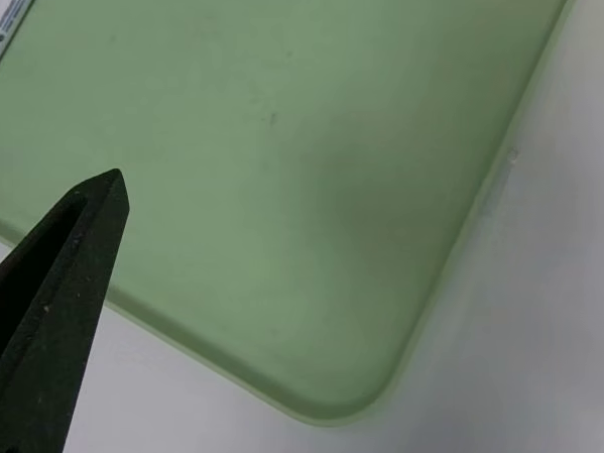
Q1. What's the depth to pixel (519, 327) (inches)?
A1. I'd estimate 10.3 in.

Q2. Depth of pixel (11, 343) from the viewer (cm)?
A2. Somewhere near 8.0 cm.

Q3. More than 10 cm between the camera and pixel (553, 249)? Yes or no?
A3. Yes

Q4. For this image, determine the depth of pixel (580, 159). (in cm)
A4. Roughly 26.6 cm from the viewpoint.

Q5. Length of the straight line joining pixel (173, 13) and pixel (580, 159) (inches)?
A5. It comes to 8.6 in.

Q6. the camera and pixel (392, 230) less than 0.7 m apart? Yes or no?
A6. Yes

